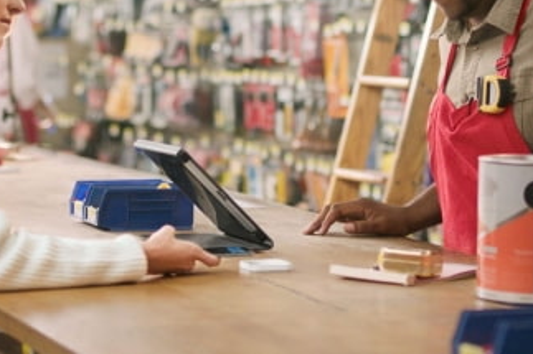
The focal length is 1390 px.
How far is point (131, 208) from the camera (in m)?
3.248
